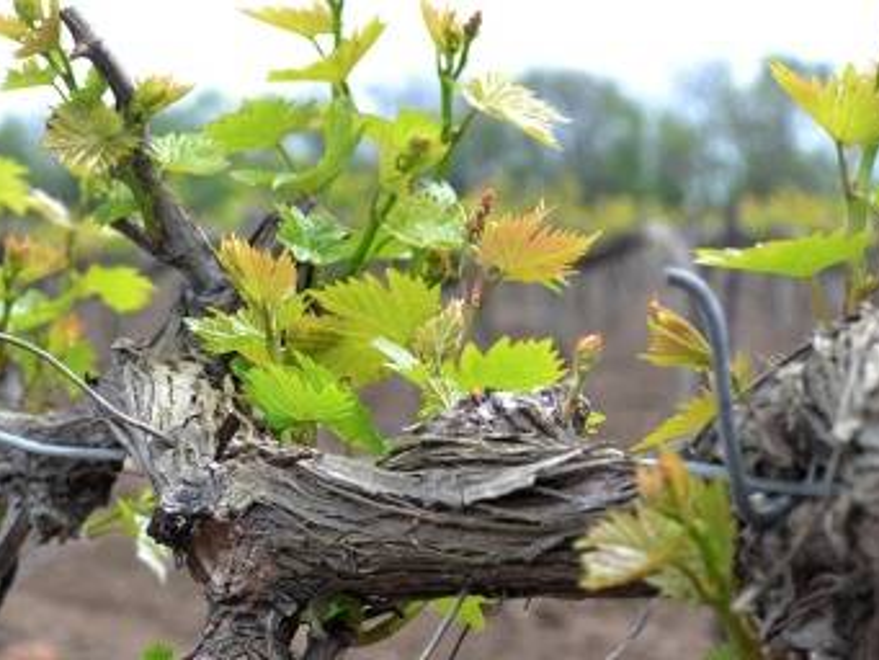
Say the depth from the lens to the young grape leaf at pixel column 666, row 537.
719 mm.
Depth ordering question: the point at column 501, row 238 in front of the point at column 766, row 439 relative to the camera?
Nope.
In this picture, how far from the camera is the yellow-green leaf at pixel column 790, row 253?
794 mm.
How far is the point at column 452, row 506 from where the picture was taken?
823 mm.
